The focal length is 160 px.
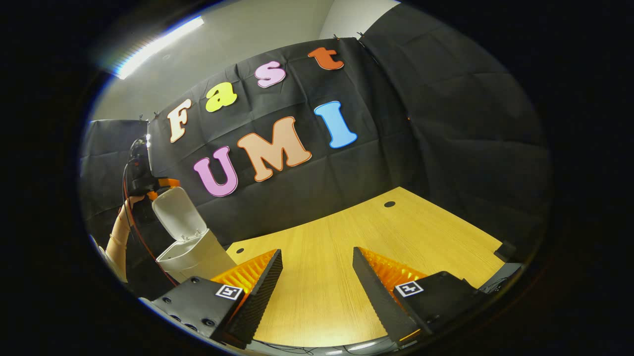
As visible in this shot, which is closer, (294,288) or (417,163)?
(294,288)

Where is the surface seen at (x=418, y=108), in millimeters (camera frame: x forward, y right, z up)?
(658, 608, 559)

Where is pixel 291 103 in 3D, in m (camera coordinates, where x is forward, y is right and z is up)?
(0.778, -0.112, 0.579)

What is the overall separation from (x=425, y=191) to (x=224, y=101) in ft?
4.89

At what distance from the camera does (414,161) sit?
0.86 m

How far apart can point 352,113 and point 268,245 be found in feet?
3.17

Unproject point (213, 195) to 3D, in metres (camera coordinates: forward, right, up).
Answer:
(0.946, -0.661, -0.008)

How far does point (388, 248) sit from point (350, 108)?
0.82 metres

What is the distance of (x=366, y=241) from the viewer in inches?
22.72

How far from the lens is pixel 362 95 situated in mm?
752

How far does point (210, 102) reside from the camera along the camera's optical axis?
764 millimetres

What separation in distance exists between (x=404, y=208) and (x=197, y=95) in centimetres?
155.5

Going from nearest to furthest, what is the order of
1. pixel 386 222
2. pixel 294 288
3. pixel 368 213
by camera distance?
pixel 294 288 → pixel 386 222 → pixel 368 213

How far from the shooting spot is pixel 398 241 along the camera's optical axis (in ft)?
1.59

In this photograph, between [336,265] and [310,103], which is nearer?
[336,265]

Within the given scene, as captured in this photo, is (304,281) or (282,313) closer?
(282,313)

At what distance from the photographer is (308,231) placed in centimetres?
84.9

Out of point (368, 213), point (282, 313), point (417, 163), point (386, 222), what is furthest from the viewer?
point (417, 163)

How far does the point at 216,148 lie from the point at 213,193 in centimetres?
33.3

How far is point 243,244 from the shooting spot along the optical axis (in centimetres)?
99.2

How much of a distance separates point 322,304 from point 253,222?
0.78m

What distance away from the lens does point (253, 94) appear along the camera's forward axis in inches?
29.97

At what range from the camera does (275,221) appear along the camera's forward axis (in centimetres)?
99.4
